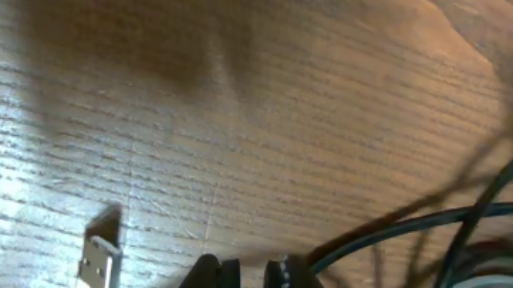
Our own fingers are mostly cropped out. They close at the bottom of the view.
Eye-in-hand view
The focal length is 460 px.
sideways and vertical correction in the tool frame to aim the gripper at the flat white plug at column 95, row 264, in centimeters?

Left: 4.5 centimeters, down: 2.5 centimeters.

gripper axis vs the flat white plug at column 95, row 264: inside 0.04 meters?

No

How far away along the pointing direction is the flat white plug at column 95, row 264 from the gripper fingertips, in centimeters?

About 3.0 centimeters.

